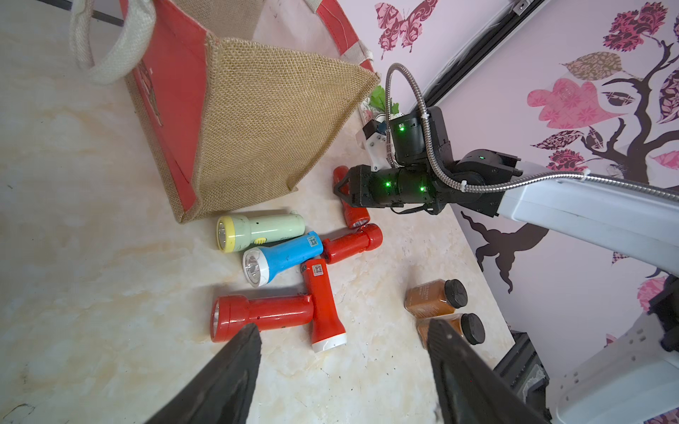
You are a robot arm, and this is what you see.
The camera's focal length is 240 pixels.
find the forward offset of the red flashlight located at (x=340, y=248) from the fingertips along the approach axis About 10.1 inches
